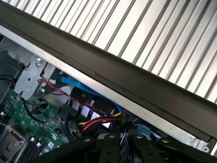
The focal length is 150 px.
Can you measure the surface at [87, 115] to the case at [115, 74]? [centimetres] Use a full sentence.
=> The surface at [87, 115] and the case at [115, 74] sit about 11.1 cm from each other.
Can you measure the surface at [166, 123] to the surface at [134, 40]? [centimetres] Use a full sentence.
=> The surface at [166, 123] and the surface at [134, 40] sit about 25.7 cm from each other.
Can you measure the surface at [144, 144] to the surface at [112, 37]? [centimetres] Use a full sentence.
=> The surface at [144, 144] and the surface at [112, 37] sit about 31.9 cm from each other.
Can you measure the surface at [57, 21] to the surface at [191, 95]? [centimetres] Use a full sentence.
=> The surface at [57, 21] and the surface at [191, 95] sit about 41.6 cm from each other.
The case at [115, 74] vs the surface at [87, 115]: is the first one farther from the camera?
=> no
what is distance of the surface at [144, 144] to the camera
[centimetres] Use a full sentence.
=> The surface at [144, 144] sits 9.5 cm from the camera.
Out of the surface at [134, 40] and the surface at [57, 21], which is closer in? Use a full sentence.
=> Between the surface at [134, 40] and the surface at [57, 21], the one that comes first in depth is the surface at [134, 40].
